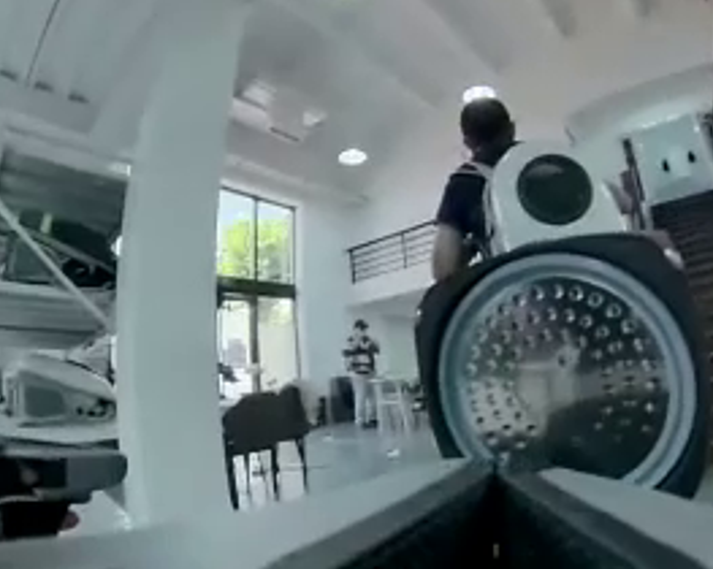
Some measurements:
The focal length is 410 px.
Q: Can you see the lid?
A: Yes.
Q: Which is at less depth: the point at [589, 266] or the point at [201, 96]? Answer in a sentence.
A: The point at [589, 266] sits closer.
